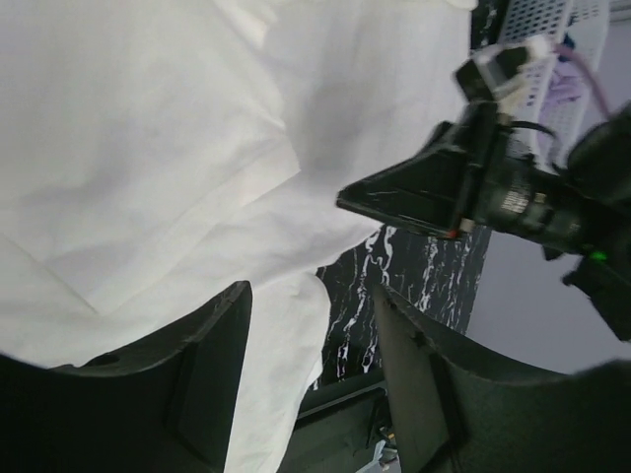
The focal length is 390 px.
Looking through the camera, pixel <60, 293> is about nine inches away.
Looking through the camera, pixel <538, 426> is about two inches away.
Looking through the camera, pixel <571, 216> is about eleven inches away.
Looking through the camera, pixel <327, 301> is about fifteen inches away.
Looking through the camera, pixel <317, 20> is about thirteen inches away.
Looking through the camera, pixel <395, 456> is about twenty-five inches away.
The distance from the camera to pixel <131, 253> is ten inches.
